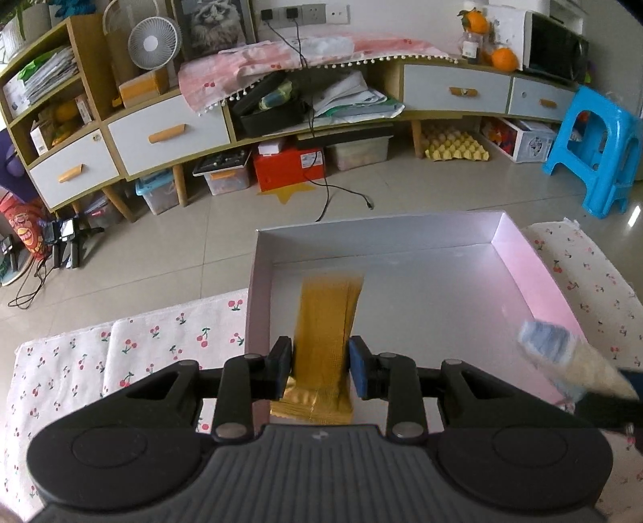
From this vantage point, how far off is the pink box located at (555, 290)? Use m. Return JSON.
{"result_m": 0.194}

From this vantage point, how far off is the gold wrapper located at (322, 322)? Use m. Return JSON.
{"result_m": 0.138}

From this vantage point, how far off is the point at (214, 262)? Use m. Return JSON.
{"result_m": 0.778}

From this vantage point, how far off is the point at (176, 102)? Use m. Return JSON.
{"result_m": 0.668}

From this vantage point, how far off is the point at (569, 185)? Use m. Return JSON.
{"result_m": 0.905}

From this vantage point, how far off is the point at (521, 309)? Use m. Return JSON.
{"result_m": 0.231}

